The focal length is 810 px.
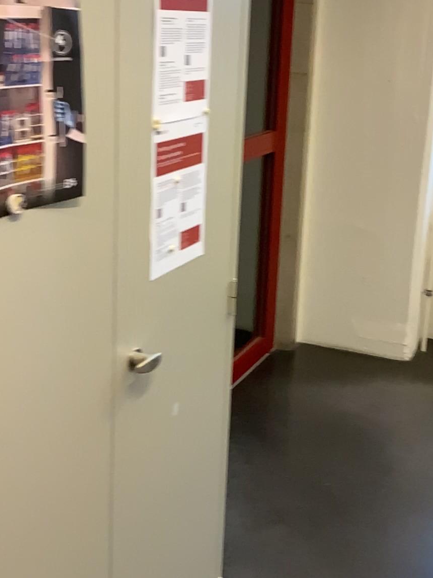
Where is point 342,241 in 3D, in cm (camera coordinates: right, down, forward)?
(61, -23, 387)

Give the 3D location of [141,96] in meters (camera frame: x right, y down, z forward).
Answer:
(-0.13, -0.32, 1.35)

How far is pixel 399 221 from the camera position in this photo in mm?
3724

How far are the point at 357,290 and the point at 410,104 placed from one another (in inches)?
36.7

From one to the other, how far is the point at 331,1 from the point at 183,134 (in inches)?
90.6

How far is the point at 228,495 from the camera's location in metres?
2.81

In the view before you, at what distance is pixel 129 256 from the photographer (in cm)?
144

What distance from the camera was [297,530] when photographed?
2650 millimetres

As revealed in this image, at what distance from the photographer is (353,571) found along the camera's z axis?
8.07 feet

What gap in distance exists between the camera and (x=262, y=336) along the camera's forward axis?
389cm

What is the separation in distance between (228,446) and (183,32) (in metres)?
1.98

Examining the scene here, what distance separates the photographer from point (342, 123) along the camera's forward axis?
3696mm

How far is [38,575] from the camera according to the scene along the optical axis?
1.39m

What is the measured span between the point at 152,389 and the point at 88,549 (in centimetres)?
31

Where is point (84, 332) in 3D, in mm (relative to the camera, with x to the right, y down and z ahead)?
(-217, 70, 1364)

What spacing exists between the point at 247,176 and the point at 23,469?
2583mm

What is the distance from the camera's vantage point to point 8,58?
3.54 ft
